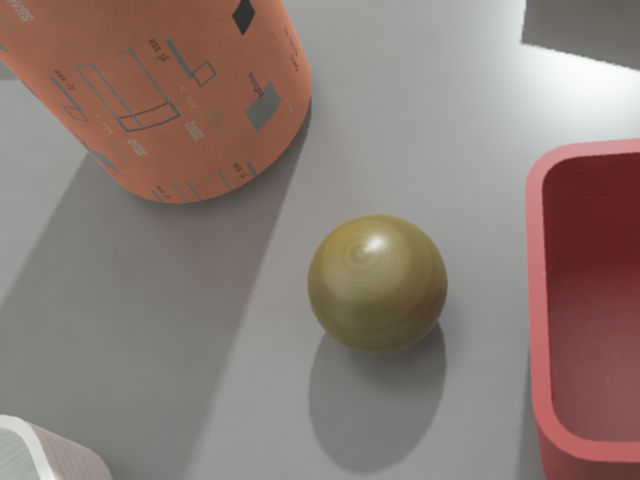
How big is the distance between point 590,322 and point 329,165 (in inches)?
3.99

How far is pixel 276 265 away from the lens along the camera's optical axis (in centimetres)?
26.4

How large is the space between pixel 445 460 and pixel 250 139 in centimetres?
11.6

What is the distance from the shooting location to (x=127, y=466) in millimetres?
246

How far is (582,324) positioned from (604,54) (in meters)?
0.10

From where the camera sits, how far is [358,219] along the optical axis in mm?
222

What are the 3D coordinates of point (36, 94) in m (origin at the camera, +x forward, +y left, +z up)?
(0.240, 0.085, 0.044)

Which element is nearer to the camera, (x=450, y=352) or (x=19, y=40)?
(x=19, y=40)

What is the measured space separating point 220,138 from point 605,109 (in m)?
0.12

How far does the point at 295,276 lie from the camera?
26.0cm

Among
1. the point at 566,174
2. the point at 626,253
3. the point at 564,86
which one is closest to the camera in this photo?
the point at 566,174

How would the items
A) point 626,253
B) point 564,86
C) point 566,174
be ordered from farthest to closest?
point 564,86, point 626,253, point 566,174

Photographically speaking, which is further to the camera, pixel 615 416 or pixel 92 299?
pixel 92 299

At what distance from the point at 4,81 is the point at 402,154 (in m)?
0.18

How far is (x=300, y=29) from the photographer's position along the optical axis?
308 mm

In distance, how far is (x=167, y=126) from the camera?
0.787ft

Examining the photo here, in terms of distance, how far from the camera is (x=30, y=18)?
0.20 m

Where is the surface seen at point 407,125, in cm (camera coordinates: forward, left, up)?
(27.5, -3.0, 3.9)

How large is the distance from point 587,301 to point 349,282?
70 millimetres

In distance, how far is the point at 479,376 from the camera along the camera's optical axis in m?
0.23

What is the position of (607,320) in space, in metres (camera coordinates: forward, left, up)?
(0.223, -0.080, -0.022)

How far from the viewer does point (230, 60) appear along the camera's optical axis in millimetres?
234
